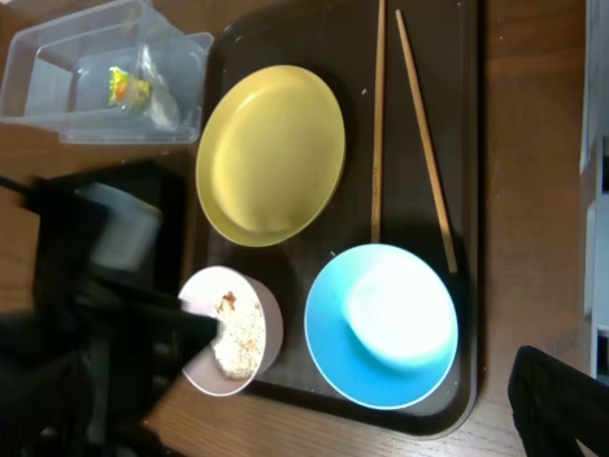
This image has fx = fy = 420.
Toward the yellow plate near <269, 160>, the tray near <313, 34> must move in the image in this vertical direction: down.
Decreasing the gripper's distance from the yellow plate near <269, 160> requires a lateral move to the left.
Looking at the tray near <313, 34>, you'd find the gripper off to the left in this shot.
